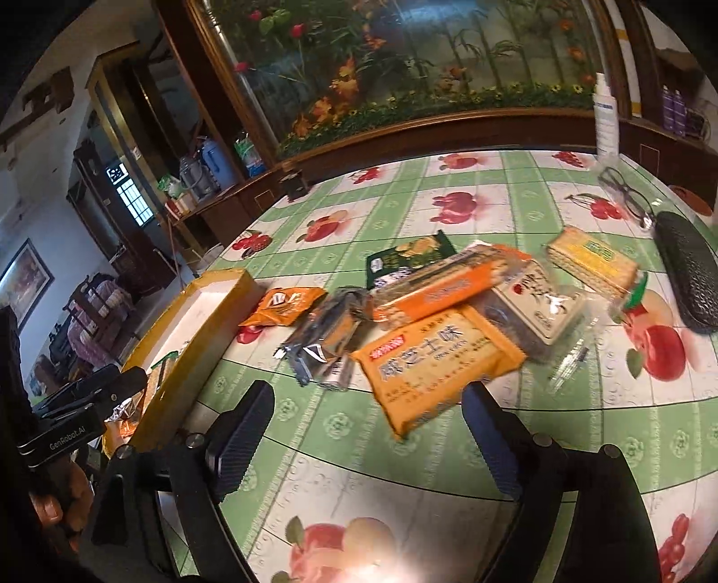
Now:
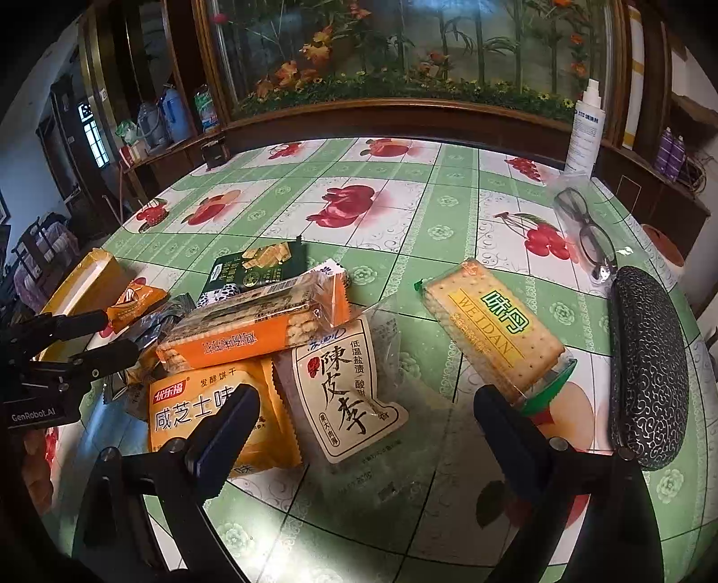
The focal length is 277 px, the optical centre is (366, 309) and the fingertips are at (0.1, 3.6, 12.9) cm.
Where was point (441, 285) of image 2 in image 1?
[557, 242]
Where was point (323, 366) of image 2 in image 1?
[525, 285]
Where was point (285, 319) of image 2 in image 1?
[489, 265]
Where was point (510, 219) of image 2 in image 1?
[575, 198]
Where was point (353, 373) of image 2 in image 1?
[546, 284]
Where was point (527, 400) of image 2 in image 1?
[630, 297]
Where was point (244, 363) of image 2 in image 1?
[455, 308]
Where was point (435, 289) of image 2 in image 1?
[555, 245]
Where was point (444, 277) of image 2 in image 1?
[555, 239]
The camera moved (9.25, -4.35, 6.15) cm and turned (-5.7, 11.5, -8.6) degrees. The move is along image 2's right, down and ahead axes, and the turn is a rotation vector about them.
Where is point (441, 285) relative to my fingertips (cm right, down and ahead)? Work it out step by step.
Match in image 1: (557, 242)
Lens distortion: too large to triangulate
Depth by eye ≈ 16.5 cm
Right of the camera = (x − centre x) × depth ÷ focal length = (441 − 366) × 16.5 ÷ 277 = 4.5 cm
Down from the camera = (y − centre y) × depth ÷ focal length = (285 − 309) × 16.5 ÷ 277 = -1.4 cm
Offset = (right, down, depth) − fingertips = (4.5, -1.4, 16.5) − (0.1, 3.6, 12.9) = (4.4, -5.0, 3.6) cm
Would closing now pinch that exact spot? no
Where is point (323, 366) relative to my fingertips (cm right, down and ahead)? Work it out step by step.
Match in image 1: (525, 285)
Lens distortion: too large to triangulate
Depth by eye ≈ 11.6 cm
Right of the camera = (x − centre x) × depth ÷ focal length = (323 − 366) × 11.6 ÷ 277 = -1.8 cm
Down from the camera = (y − centre y) × depth ÷ focal length = (366 − 309) × 11.6 ÷ 277 = 2.4 cm
Offset = (right, down, depth) − fingertips = (-1.8, 2.4, 11.6) − (0.1, 3.6, 12.9) = (-1.9, -1.2, -1.3) cm
Would closing now pinch that exact spot? maybe
